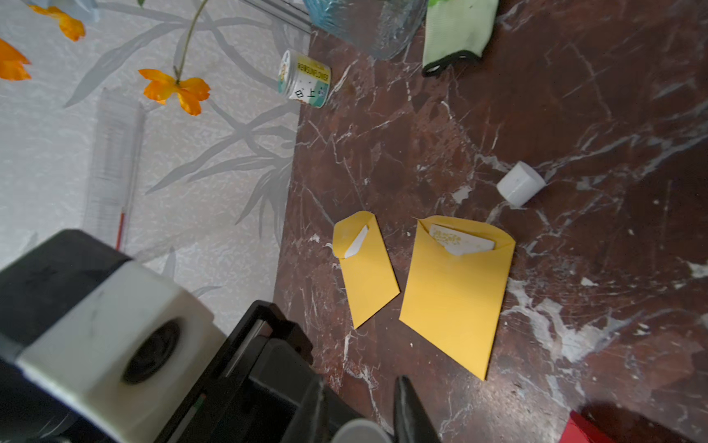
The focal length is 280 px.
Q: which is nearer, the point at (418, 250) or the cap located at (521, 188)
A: Of the point at (418, 250) and the cap located at (521, 188), the camera is closer to the cap located at (521, 188).
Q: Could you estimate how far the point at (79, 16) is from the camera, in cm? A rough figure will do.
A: The distance from the camera to the point at (79, 16) is 20 cm.
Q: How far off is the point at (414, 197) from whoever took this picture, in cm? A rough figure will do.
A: Seen from the camera, the point at (414, 197) lies at a depth of 32 cm.
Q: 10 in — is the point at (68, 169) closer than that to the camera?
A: No
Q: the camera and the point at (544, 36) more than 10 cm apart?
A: Yes
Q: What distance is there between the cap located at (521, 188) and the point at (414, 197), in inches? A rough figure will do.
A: The distance separating the cap located at (521, 188) and the point at (414, 197) is roughly 5 in.
